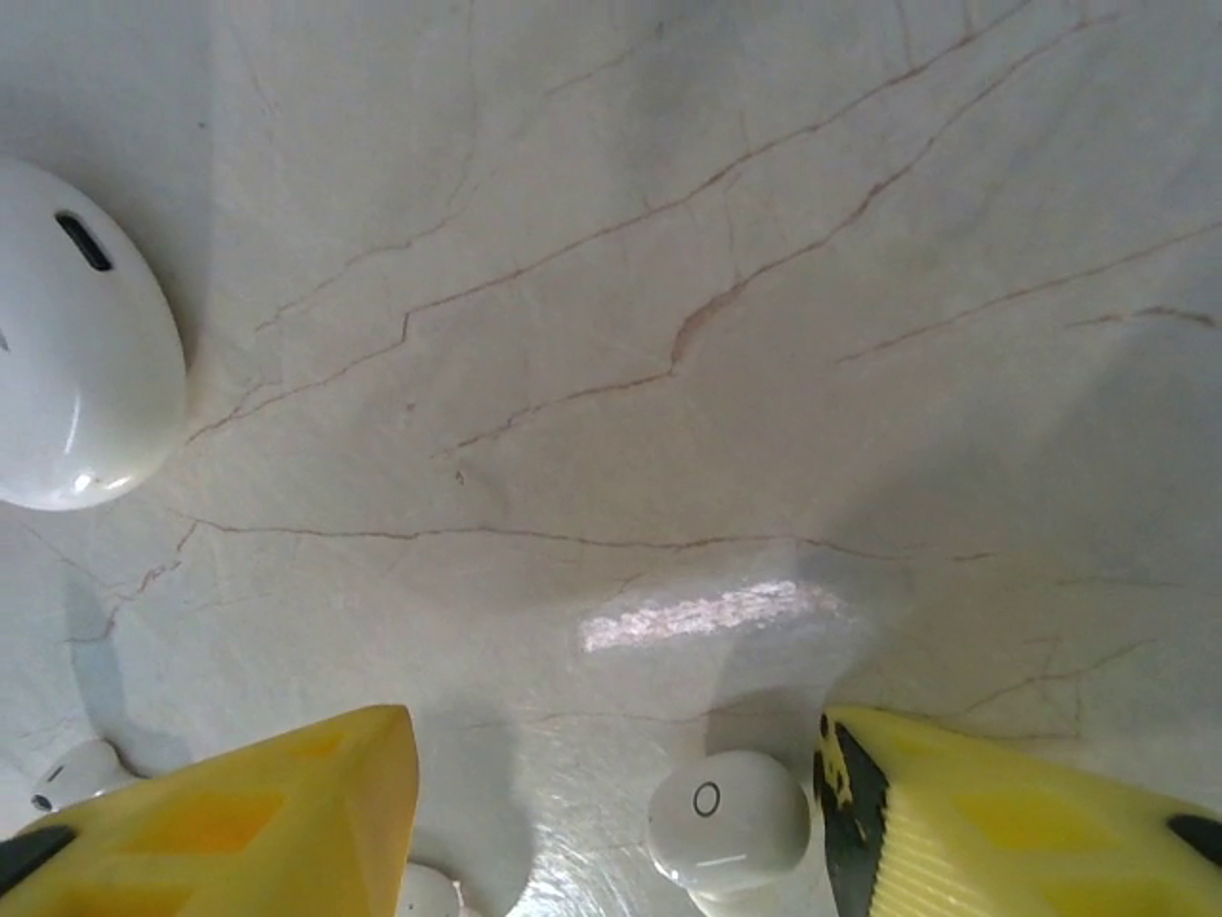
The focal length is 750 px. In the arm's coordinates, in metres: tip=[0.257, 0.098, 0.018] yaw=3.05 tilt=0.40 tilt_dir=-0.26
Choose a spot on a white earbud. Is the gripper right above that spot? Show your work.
White earbud: at (732, 812)
Where the gripper would land: (641, 694)
Gap right in the picture ≈ 0.015 m
Gap up in the picture ≈ -0.009 m
Picture right, in the arm's axes = (cos(yaw), sin(yaw)) = (cos(3.05), sin(3.05)) = (-0.996, 0.091)
Picture up, in the arm's axes = (-sin(yaw), cos(yaw)) = (-0.091, -0.996)
Move = gap right × picture right + gap up × picture up = 0.015 × (-0.996, 0.091) + (-0.009) × (-0.091, -0.996) = (-0.014, 0.010) m
Target = tip + move = (0.257, 0.098) + (-0.014, 0.010) = (0.243, 0.108) m
Distance to move = √((-0.014)² + 0.010²) = 0.017 m
Lined up (within 0.02 m)? 0.017 < 0.02, so yes
